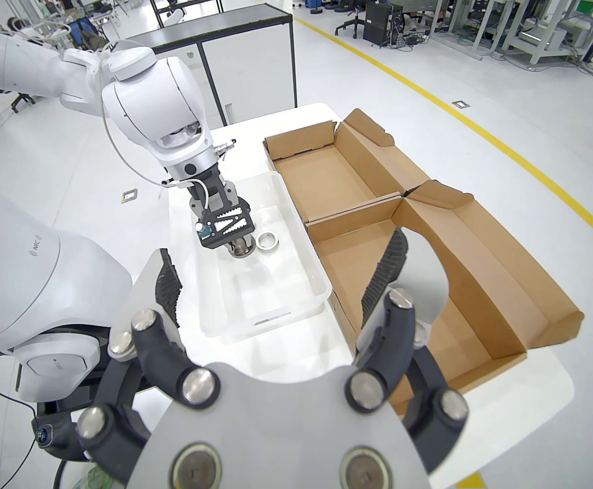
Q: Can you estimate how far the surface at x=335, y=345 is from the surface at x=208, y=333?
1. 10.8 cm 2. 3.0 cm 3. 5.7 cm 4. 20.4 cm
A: 4.
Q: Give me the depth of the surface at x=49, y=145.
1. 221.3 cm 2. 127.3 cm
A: 1.
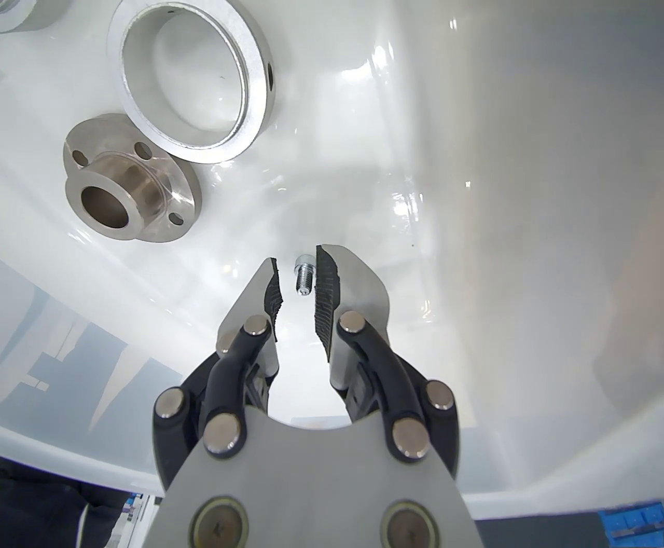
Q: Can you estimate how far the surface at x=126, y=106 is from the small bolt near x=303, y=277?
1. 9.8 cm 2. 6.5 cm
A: 1.
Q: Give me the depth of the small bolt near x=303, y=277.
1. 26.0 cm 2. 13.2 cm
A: 2.
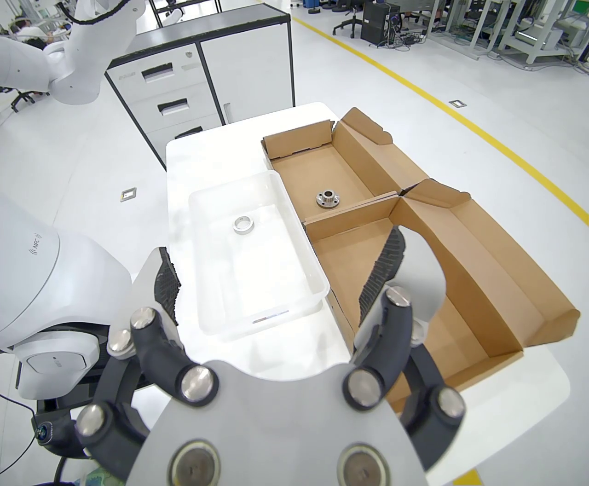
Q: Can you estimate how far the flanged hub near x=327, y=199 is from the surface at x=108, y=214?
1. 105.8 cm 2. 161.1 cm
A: 2.
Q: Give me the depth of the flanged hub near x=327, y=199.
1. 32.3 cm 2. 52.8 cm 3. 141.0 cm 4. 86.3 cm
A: 2.
